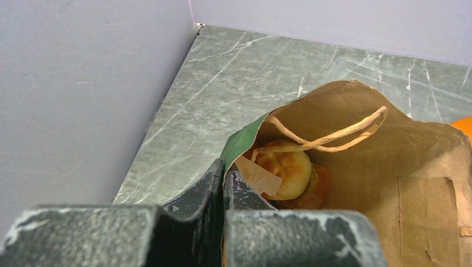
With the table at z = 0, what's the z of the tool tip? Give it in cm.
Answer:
28.9cm
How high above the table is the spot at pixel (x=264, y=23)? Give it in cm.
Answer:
2.3cm
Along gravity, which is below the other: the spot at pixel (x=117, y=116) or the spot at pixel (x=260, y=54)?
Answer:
the spot at pixel (x=260, y=54)
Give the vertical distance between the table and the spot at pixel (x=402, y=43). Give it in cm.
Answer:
2.6cm
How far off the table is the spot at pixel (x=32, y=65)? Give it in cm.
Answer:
23.8cm
